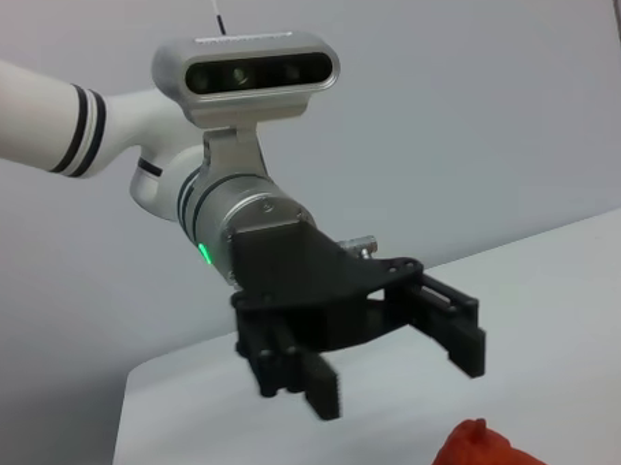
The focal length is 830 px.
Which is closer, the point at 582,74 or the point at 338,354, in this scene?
the point at 338,354

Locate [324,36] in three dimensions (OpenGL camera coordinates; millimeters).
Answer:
(15, 198, -840)

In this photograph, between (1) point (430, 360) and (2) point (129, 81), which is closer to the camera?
(1) point (430, 360)

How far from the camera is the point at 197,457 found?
1.980 ft

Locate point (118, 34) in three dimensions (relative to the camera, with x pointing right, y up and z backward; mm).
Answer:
(-184, 190, -813)

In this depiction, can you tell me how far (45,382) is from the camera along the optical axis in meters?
0.872

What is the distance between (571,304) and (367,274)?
1.211ft

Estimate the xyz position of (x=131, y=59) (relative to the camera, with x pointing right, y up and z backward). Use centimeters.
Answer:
(-17.2, 16.8, -81.9)

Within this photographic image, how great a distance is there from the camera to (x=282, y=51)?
391mm

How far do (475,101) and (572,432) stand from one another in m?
0.464

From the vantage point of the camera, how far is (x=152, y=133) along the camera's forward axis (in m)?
0.516

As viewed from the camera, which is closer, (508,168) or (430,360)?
(430,360)

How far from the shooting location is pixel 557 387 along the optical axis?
551mm

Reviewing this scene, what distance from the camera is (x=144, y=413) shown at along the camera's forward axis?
715 mm

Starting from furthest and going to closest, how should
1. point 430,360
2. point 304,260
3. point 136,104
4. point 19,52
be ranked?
point 19,52, point 430,360, point 136,104, point 304,260

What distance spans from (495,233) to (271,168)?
0.258 metres

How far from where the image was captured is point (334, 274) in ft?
1.227

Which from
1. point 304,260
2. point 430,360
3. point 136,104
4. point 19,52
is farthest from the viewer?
point 19,52

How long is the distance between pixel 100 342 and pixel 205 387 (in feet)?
0.616

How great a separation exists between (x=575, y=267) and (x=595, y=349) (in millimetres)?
194

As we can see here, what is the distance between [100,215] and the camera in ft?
2.773

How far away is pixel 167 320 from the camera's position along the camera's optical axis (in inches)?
34.49

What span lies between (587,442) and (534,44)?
0.515 metres
